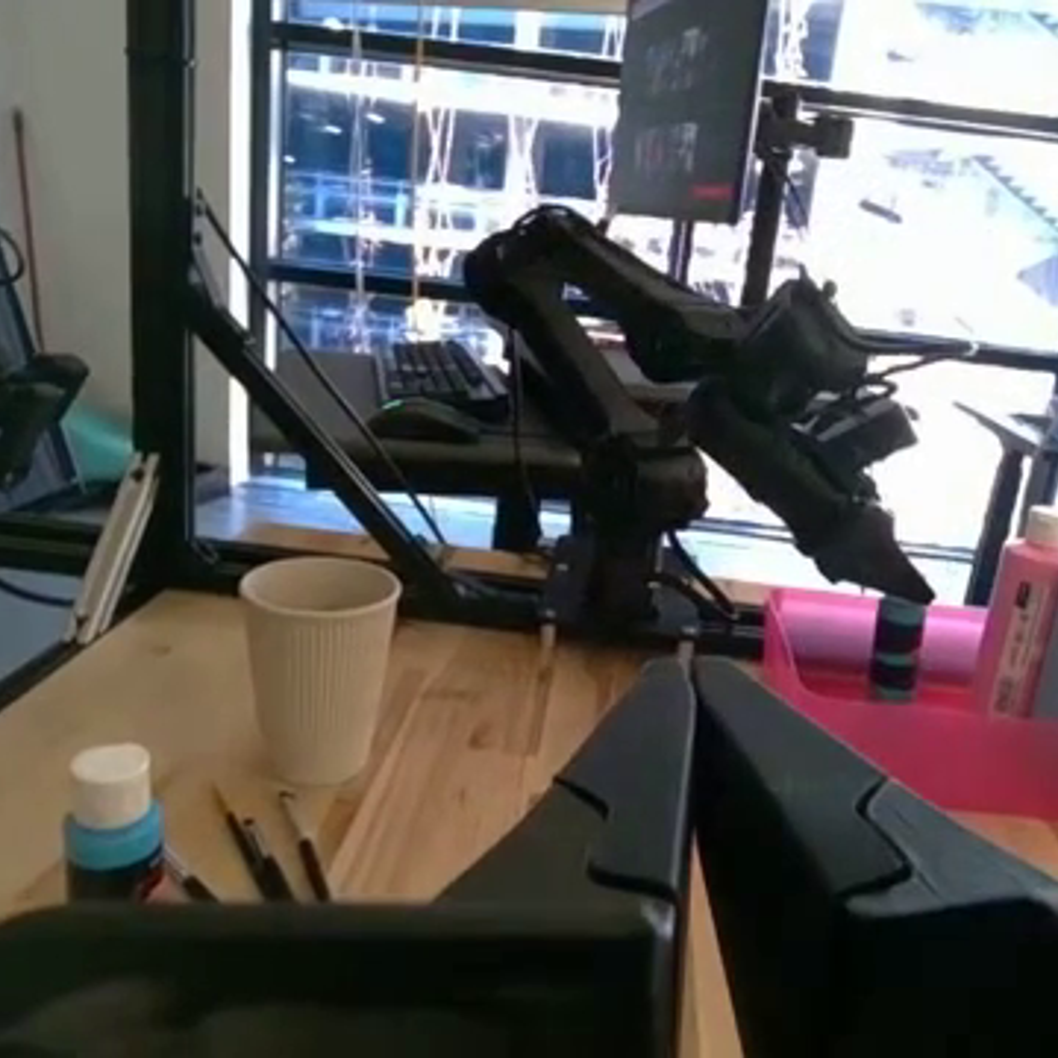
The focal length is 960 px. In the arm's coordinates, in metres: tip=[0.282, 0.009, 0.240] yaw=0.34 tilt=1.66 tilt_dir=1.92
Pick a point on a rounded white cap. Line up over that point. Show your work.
Rounded white cap: at (113, 794)
Going straight down, the gripper lands: below the image
Gap right in the image ≈ -0.174 m
Gap up in the image ≈ 0.204 m
Image right, in the arm's axes = (cos(yaw), sin(yaw)) = (cos(0.34), sin(0.34)) = (0.943, 0.333)
Image up, in the arm's axes = (-sin(yaw), cos(yaw)) = (-0.333, 0.943)
Move = gap right * image right + gap up * image up = -0.174 * (0.943, 0.333) + 0.204 * (-0.333, 0.943) = (-0.232, 0.134) m
New position = tip + move = (0.282, 0.009) + (-0.232, 0.134) = (0.050, 0.143) m
Distance to move = sqrt((-0.232)^2 + 0.134^2) = 0.268 m
Lined up before moving (within 0.02 m)? 0.268 >= 0.02, so no
